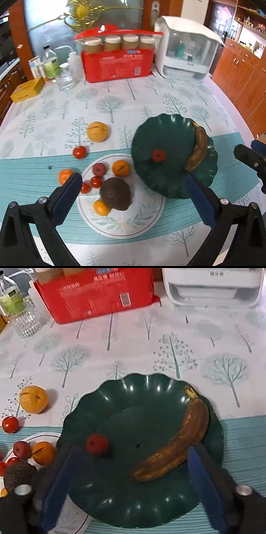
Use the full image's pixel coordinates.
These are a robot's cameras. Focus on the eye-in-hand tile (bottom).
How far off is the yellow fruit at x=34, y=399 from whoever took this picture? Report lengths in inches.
13.9 in
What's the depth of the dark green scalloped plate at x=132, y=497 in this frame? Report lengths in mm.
258 mm
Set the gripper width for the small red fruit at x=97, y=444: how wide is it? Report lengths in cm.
3.6 cm
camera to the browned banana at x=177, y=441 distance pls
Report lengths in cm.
26.7 cm
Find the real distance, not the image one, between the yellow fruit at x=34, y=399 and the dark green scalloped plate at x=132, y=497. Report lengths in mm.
236 mm
